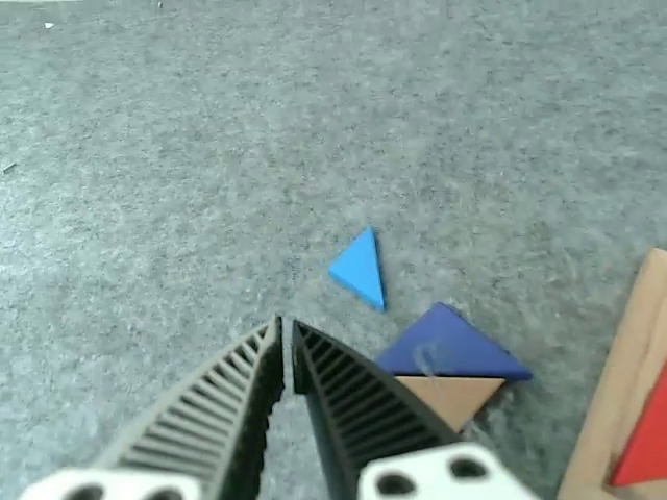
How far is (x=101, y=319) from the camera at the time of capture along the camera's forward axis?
0.774 ft

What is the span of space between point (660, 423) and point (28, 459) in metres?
0.255

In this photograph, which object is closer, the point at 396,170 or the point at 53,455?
the point at 53,455

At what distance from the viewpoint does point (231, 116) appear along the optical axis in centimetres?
31.7

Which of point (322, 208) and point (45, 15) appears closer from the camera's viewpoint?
point (322, 208)

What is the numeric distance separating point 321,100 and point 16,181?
0.212 meters

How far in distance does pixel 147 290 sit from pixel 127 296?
0.035 feet

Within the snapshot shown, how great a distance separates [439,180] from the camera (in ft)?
0.852

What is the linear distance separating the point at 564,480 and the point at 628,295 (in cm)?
8.5

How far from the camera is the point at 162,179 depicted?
0.954 feet

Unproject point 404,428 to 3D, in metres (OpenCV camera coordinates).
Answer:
(0.013, 0.032, 0.086)

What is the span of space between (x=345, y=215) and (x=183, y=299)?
9.3cm

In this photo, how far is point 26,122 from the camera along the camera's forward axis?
0.356 metres

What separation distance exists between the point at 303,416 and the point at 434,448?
12.0 cm

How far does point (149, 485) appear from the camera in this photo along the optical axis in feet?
0.233

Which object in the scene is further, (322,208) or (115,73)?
(115,73)

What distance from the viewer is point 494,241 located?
0.233 m

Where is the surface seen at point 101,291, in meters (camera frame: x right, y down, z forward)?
(-0.119, 0.020, 0.245)

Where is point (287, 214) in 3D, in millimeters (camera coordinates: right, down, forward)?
(-24, -21, 256)

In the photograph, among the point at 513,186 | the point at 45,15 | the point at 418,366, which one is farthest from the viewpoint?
the point at 45,15

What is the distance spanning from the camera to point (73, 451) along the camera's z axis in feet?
0.670

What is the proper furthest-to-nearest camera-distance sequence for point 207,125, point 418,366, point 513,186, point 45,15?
point 45,15 > point 207,125 > point 513,186 > point 418,366

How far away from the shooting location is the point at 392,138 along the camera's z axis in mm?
282
